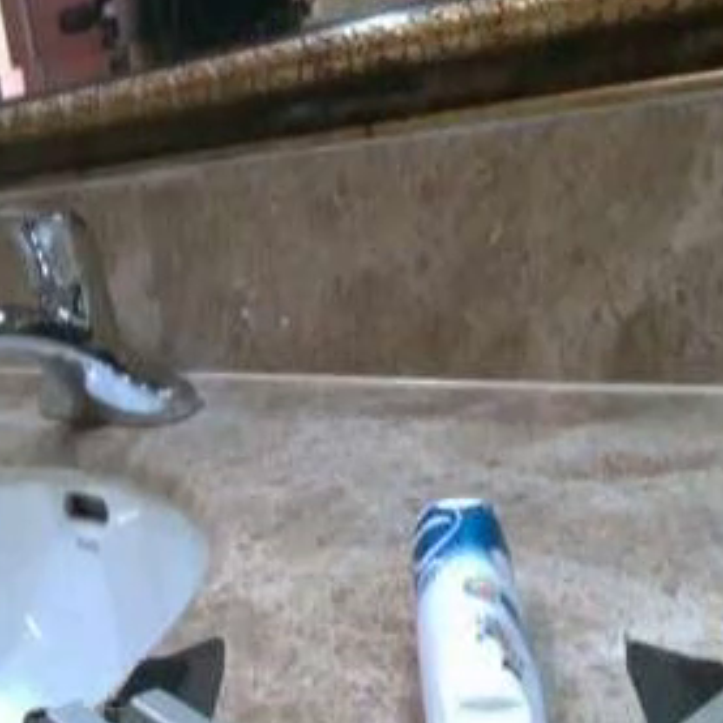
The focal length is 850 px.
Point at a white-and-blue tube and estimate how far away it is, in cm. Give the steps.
Location: (478, 619)
Endpoints: (416, 639), (524, 624)
Size in pixels = √((524 − 416)² + (639 − 624)²) = 109 px
Real size ≈ 3.4 cm
Distance from the camera = focal length × real size / size in pixels = 850 × 3.4 / 109 = 26.5 cm
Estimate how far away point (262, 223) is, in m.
0.604
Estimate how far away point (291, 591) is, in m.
0.376
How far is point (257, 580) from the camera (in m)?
0.387
